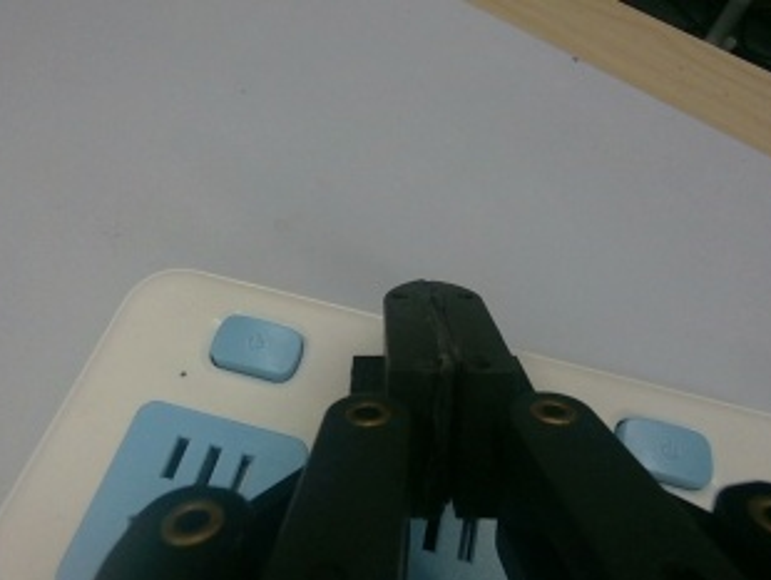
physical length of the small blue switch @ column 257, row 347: 1.8 cm
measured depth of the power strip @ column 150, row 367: 10.9 cm
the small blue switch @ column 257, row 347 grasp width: 1.1 cm
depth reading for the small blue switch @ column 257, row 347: 11.0 cm
